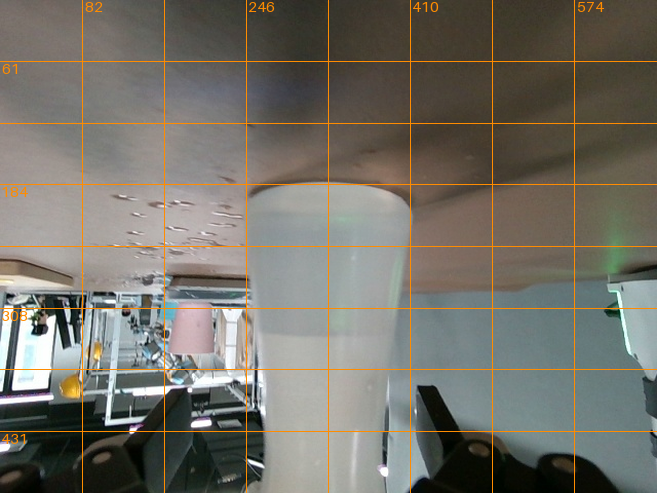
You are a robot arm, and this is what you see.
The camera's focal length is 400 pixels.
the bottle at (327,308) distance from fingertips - 4.7 cm
